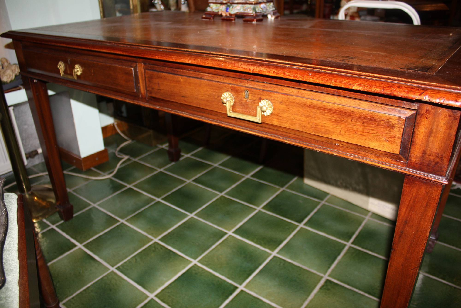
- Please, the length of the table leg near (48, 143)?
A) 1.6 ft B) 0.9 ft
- A)
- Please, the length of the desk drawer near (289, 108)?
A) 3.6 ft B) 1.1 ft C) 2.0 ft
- C)
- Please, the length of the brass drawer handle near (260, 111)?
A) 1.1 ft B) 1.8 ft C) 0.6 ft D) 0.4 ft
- D)
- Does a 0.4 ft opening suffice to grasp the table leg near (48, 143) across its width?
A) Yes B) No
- A)
